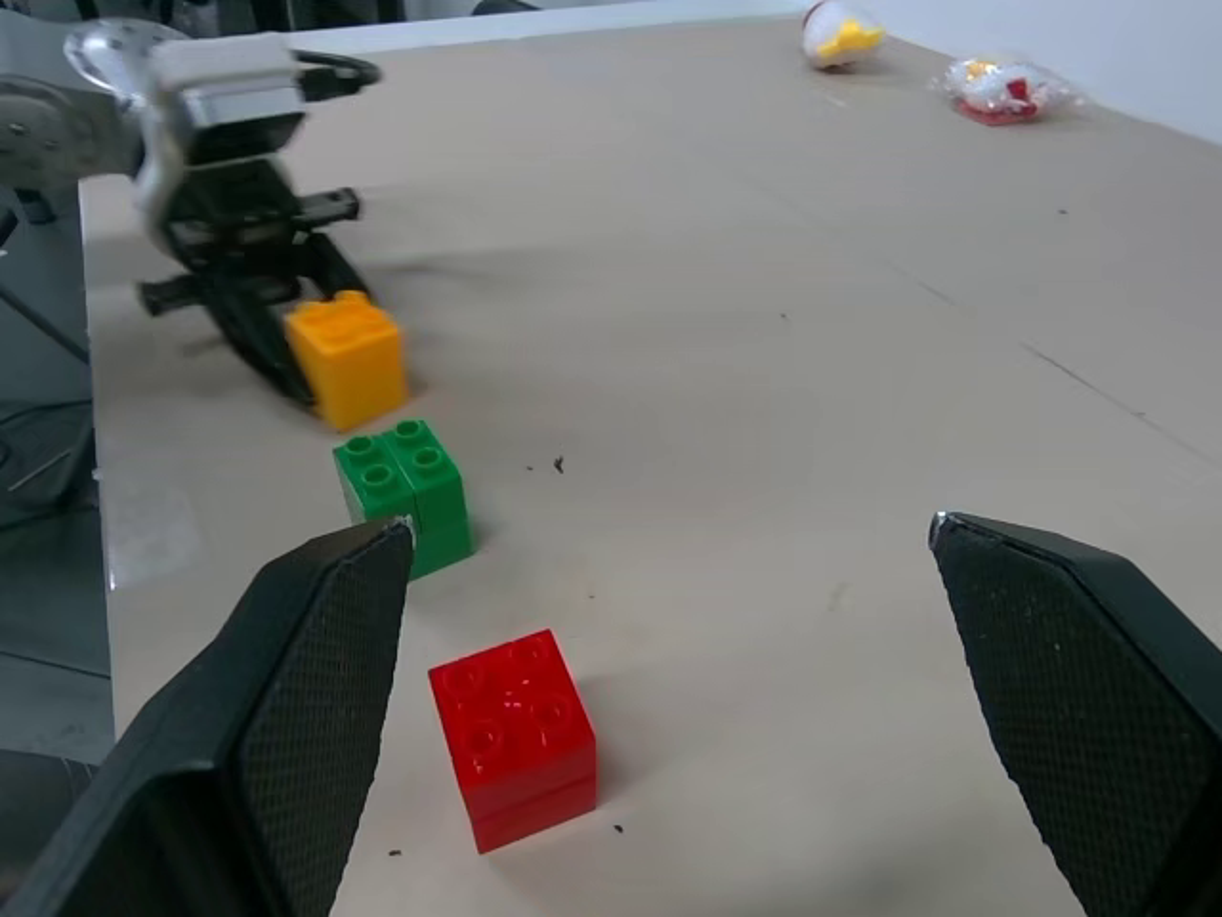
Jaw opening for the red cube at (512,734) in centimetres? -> 3
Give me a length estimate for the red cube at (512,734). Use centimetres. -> 4
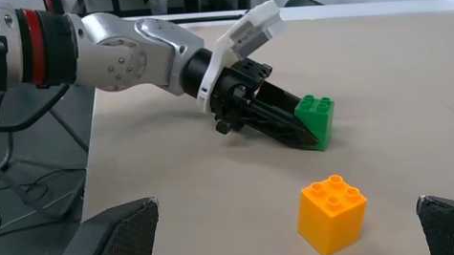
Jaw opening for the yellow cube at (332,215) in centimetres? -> 5
